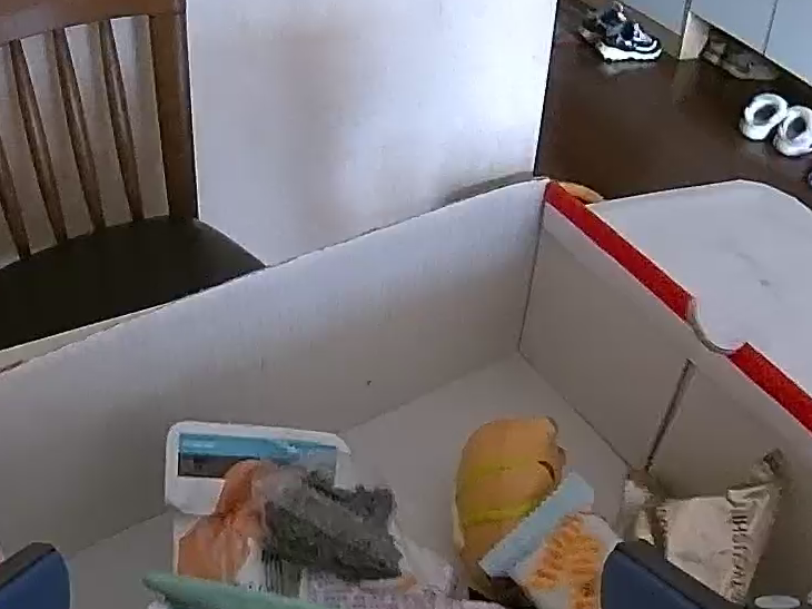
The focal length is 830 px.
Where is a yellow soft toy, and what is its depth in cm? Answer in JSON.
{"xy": [514, 462], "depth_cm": 32.7}
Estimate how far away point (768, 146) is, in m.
2.099
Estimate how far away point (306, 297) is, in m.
0.329
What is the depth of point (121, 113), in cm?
98.6
